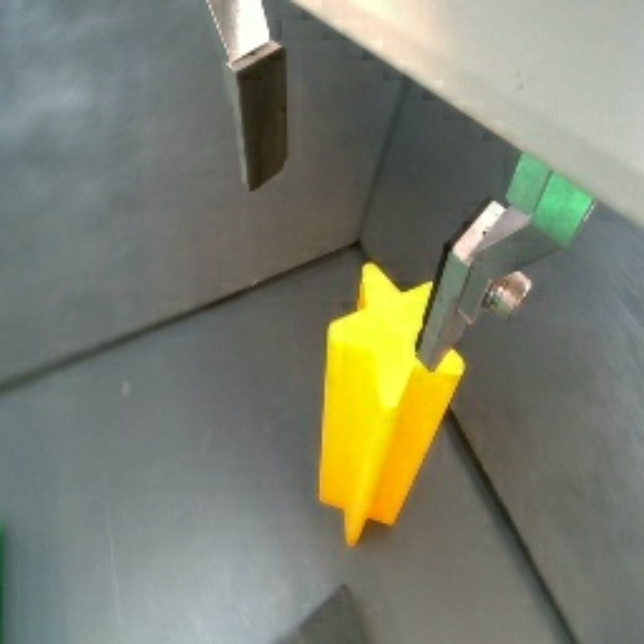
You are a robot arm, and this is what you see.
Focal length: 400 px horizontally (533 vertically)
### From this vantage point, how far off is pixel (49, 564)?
Approximately 0.25 meters

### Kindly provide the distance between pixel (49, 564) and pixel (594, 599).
Approximately 0.34 meters

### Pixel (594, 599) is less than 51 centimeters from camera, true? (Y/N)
Y

